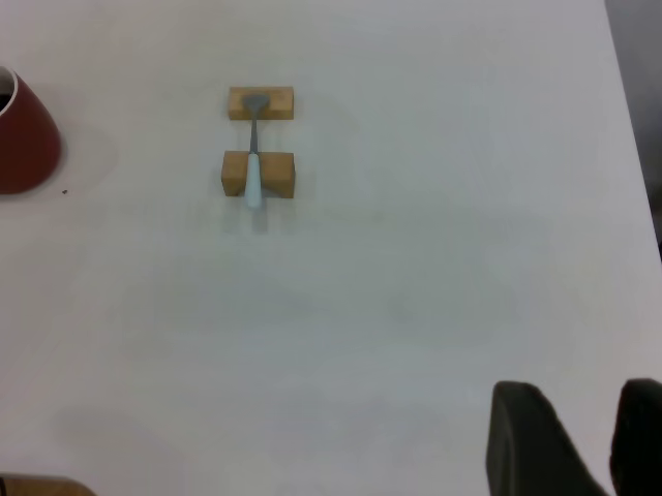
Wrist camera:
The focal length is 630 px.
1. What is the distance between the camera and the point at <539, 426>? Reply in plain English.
The camera sees the point at <539, 426> at a depth of 10.3 cm.
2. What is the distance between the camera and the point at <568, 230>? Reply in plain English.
The camera sees the point at <568, 230> at a depth of 53.4 cm.
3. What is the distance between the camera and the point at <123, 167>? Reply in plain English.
The camera sees the point at <123, 167> at a depth of 56.8 cm.
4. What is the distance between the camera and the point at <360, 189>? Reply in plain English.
The camera sees the point at <360, 189> at a depth of 55.6 cm.
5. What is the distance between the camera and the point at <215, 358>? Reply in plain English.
The camera sees the point at <215, 358> at a depth of 48.1 cm.
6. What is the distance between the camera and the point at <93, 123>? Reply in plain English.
The camera sees the point at <93, 123> at a depth of 59.2 cm.
